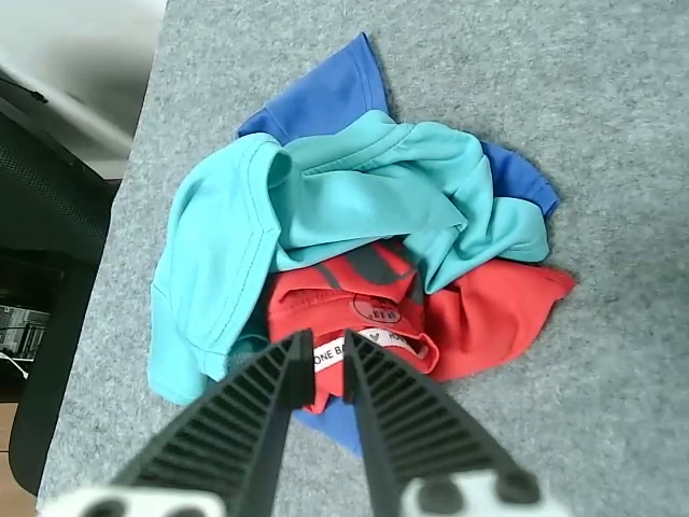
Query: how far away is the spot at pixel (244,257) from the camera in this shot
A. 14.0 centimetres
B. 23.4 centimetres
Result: B. 23.4 centimetres
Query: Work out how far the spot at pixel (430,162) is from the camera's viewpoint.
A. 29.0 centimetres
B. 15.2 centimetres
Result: A. 29.0 centimetres
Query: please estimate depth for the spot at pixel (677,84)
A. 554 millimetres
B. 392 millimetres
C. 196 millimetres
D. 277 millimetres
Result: D. 277 millimetres
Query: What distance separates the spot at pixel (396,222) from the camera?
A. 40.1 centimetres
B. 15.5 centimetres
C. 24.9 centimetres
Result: C. 24.9 centimetres
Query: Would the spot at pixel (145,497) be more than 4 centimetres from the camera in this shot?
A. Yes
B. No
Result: A. Yes
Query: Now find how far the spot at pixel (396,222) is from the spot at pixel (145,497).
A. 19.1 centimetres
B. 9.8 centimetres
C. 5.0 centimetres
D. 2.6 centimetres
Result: A. 19.1 centimetres
